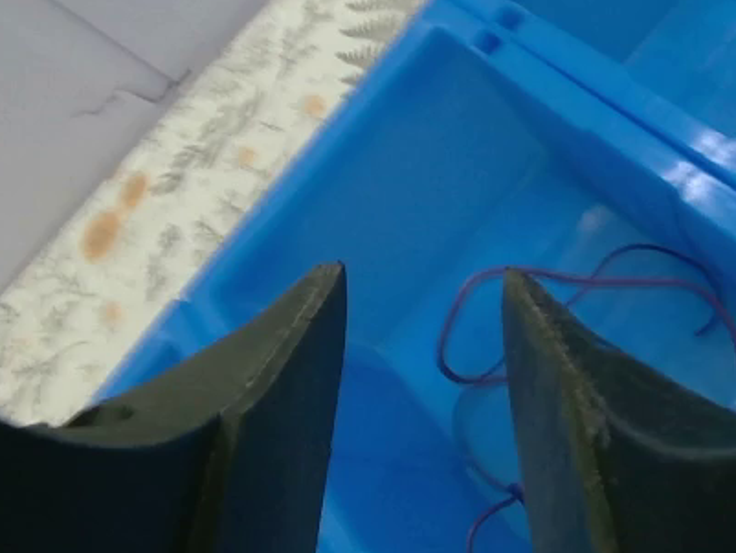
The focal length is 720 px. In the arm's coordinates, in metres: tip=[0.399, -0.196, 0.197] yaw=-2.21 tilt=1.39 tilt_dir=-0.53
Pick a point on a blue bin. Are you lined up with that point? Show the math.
Blue bin: pixel (720, 48)
Going straight down, the gripper lands at: (645, 419)
Gap right in the image ≈ 0.055 m
Gap up in the image ≈ 0.153 m
Image right, in the arm's axes = (cos(yaw), sin(yaw)) = (cos(-2.21), sin(-2.21)) = (-0.597, -0.803)
Image up, in the arm's axes = (-sin(yaw), cos(yaw)) = (0.803, -0.597)
Move = gap right × image right + gap up × image up = 0.055 × (-0.597, -0.803) + 0.153 × (0.803, -0.597) = (0.090, -0.136) m
Goal = tip + move = (0.399, -0.196) + (0.090, -0.136) = (0.489, -0.332) m
Length of the move = √(0.090² + (-0.136)²) = 0.163 m
Lined up (within 0.02 m)? 0.163 ≥ 0.02, so no
